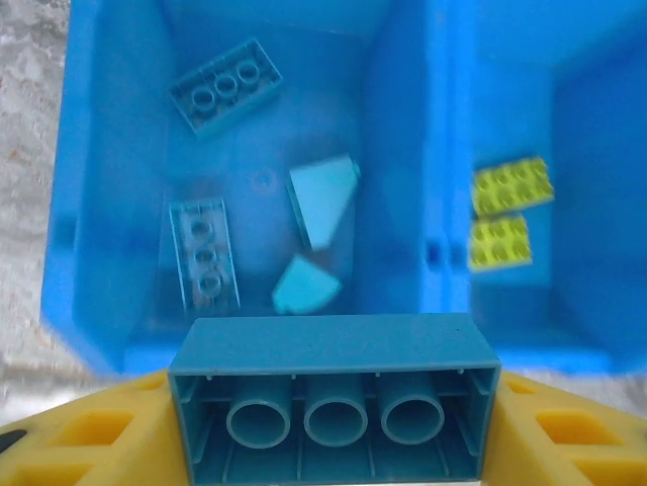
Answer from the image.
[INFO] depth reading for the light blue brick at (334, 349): 8.2 cm
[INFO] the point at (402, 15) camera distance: 20.3 cm
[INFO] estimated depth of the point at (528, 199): 27.9 cm
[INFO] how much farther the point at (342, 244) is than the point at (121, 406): 19.1 cm
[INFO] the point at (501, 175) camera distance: 27.8 cm
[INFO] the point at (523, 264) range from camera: 29.0 cm
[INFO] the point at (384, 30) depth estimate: 23.6 cm
